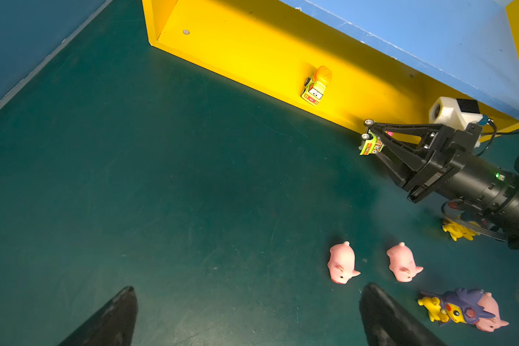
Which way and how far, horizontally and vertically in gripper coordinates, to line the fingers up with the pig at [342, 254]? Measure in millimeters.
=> 120 millimetres right and 138 millimetres down
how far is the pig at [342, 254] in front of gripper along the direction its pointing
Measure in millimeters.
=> Approximately 143 millimetres
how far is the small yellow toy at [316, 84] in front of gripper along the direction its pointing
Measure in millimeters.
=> Approximately 281 millimetres
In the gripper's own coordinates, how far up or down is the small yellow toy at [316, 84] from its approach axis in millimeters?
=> 34 millimetres up
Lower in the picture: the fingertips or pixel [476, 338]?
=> Pixel [476, 338]
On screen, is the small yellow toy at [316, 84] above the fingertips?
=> Yes
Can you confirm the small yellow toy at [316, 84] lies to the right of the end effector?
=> Yes
